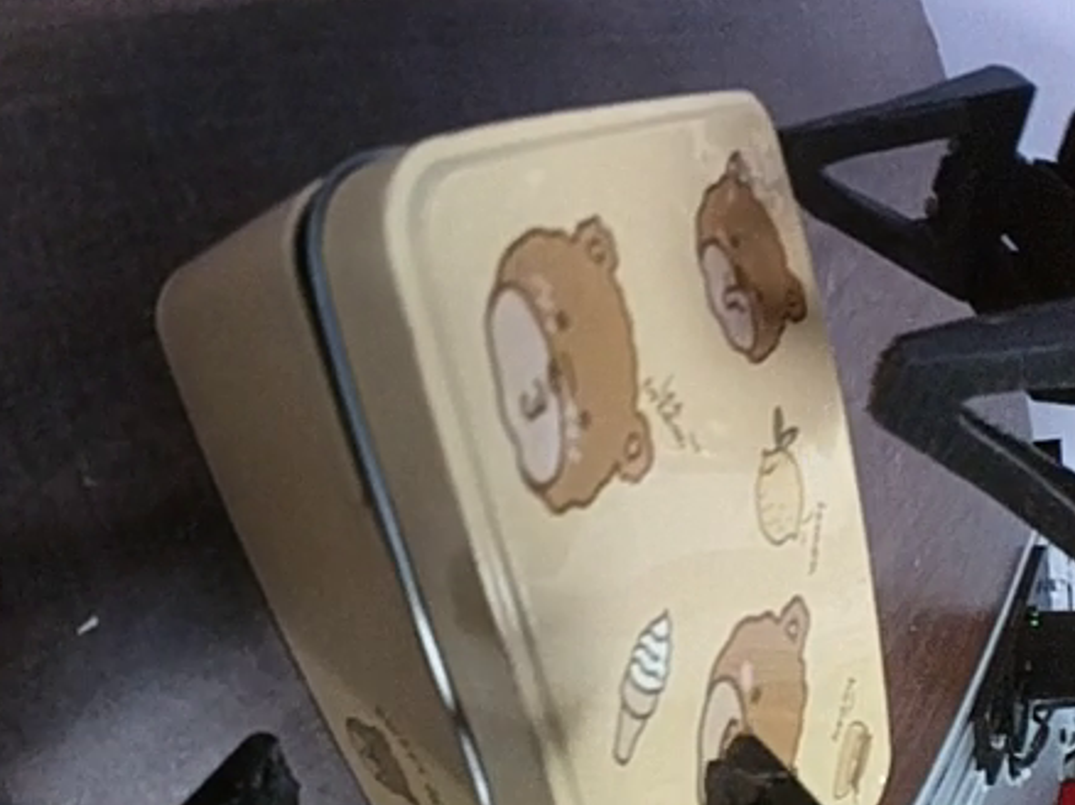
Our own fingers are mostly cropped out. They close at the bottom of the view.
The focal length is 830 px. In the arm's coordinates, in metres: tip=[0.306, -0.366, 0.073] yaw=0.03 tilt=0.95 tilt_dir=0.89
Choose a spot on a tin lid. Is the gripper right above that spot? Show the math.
Tin lid: pixel (597, 283)
Going straight down, the gripper lands at: (272, 695)
Offset right in the image ≈ 0.016 m
Offset up in the image ≈ 0.066 m
Image right, in the arm's axes = (cos(yaw), sin(yaw)) = (cos(0.03), sin(0.03)) = (1.000, 0.030)
Image up, in the arm's axes = (-sin(yaw), cos(yaw)) = (-0.030, 1.000)
Move = offset right × image right + offset up × image up = 0.016 × (1.000, 0.030) + 0.066 × (-0.030, 1.000) = (0.014, 0.066) m
Goal = tip + move = (0.306, -0.366) + (0.014, 0.066) = (0.320, -0.300) m
Distance to move = √(0.014² + 0.066²) = 0.067 m
Lined up (within 0.02 m)? 0.067 ≥ 0.02, so no
